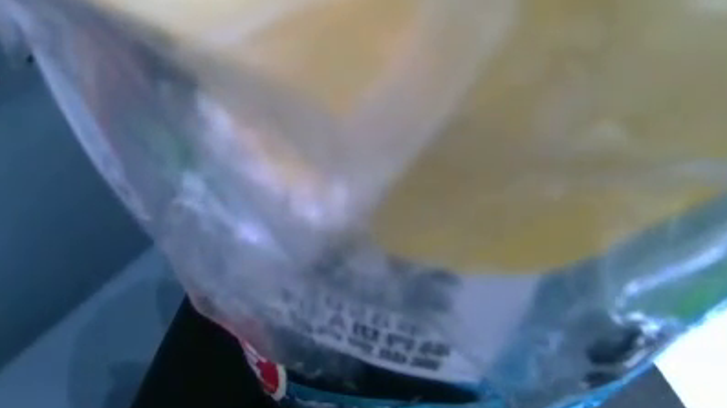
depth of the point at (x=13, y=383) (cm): 25
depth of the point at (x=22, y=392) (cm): 24
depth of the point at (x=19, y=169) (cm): 31
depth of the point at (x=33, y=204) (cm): 30
